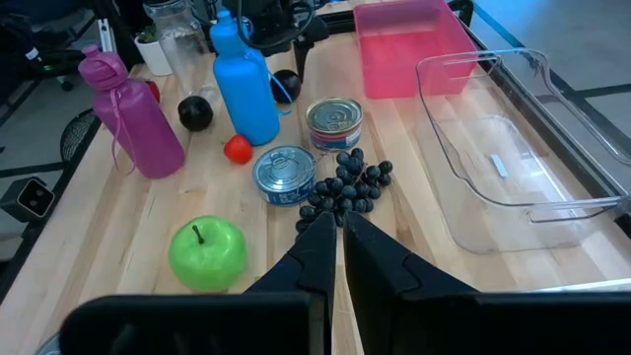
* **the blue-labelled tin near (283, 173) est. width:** 8.0 centimeters
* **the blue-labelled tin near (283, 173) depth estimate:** 42.8 centimeters
